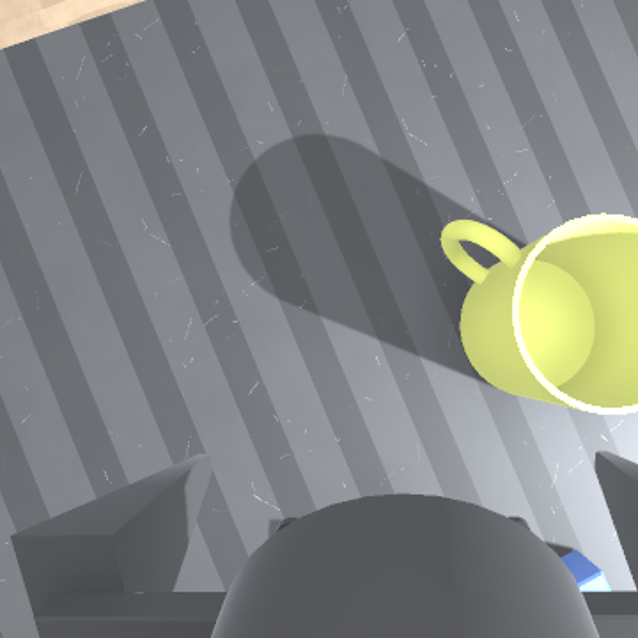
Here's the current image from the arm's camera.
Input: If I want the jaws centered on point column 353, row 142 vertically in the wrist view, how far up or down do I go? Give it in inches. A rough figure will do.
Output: 3 up
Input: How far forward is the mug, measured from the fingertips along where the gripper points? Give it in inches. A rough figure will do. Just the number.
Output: 9
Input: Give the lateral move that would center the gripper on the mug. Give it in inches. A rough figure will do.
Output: 5 right
